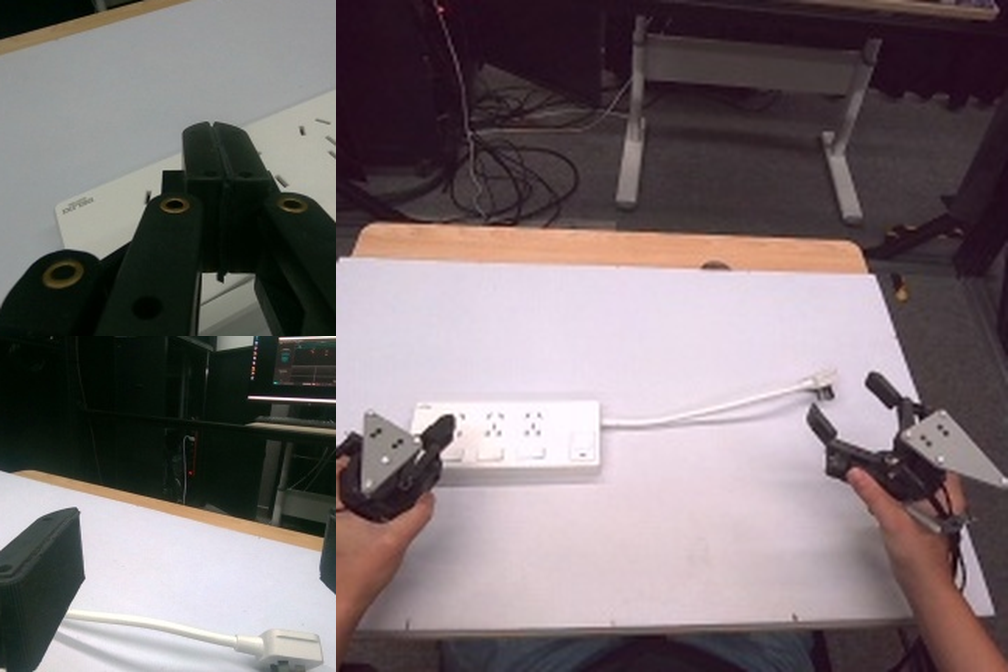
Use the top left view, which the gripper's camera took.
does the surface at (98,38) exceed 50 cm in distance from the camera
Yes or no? no
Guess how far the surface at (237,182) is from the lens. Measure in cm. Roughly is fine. 8 cm
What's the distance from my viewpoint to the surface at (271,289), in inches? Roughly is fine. 3 in
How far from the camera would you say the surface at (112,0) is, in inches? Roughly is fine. 67 in
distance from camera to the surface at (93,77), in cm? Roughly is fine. 31 cm
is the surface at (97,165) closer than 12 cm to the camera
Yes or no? no
